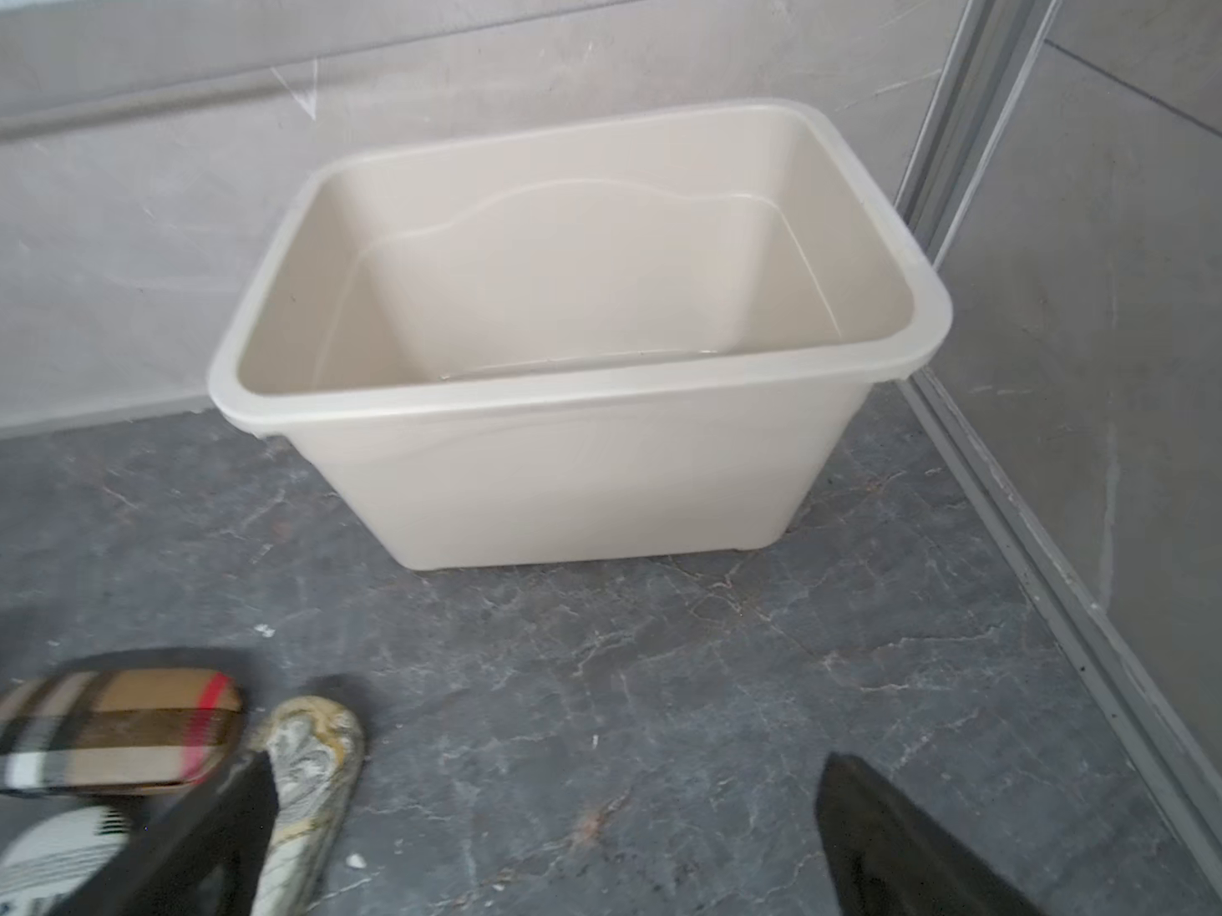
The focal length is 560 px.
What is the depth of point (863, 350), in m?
0.213
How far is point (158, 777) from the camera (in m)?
0.287
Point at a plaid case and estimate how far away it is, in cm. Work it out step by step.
Pixel: (135, 730)
Edges: (94, 672), (96, 791)
Apparent span = √((96 − 94)² + (791 − 672)²) = 119 px
True span ≈ 6.2 cm
Distance from the camera = focal length × true span ÷ apparent span = 560 × 6.2 ÷ 119 = 29.2 cm
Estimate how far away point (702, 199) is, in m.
0.388
